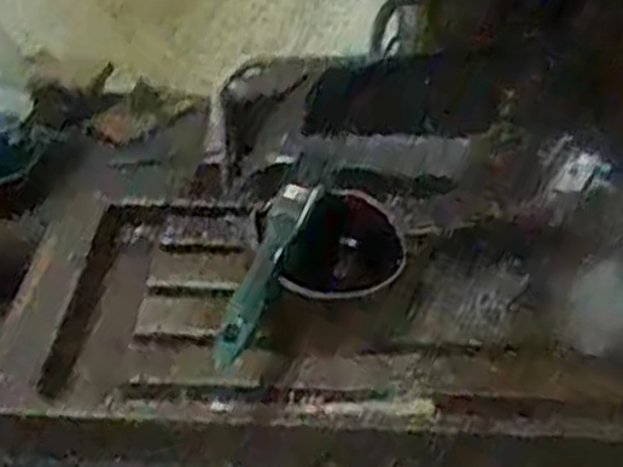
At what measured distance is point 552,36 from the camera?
2.595ft

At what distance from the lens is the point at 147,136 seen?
1652mm

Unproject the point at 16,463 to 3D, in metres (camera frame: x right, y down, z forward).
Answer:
(-0.188, 0.147, 0.592)

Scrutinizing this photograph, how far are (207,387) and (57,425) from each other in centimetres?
9.5

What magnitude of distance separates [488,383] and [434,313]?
2.58 inches

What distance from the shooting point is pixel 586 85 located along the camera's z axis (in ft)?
2.759

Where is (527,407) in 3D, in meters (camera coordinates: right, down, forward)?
(0.131, 0.106, 0.581)

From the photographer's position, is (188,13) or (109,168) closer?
(109,168)

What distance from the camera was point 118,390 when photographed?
0.588 m

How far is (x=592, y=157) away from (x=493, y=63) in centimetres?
13.2

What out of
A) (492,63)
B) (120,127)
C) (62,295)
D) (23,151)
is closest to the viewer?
(62,295)

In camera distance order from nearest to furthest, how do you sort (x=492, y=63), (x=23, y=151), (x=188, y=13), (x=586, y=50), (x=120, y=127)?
1. (x=586, y=50)
2. (x=492, y=63)
3. (x=23, y=151)
4. (x=120, y=127)
5. (x=188, y=13)

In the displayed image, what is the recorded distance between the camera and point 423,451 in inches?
22.69

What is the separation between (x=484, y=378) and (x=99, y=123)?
116.8cm

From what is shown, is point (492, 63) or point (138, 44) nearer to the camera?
point (492, 63)

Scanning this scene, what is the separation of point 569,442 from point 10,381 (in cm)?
34.4

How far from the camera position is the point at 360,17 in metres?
1.773

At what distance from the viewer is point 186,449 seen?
1.919ft

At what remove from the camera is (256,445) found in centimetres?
57.9

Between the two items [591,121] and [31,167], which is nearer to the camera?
[591,121]

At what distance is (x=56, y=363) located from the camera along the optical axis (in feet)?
1.981

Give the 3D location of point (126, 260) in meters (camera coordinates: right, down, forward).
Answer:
(-0.137, 0.020, 0.690)

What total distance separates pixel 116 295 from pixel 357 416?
7.84 inches
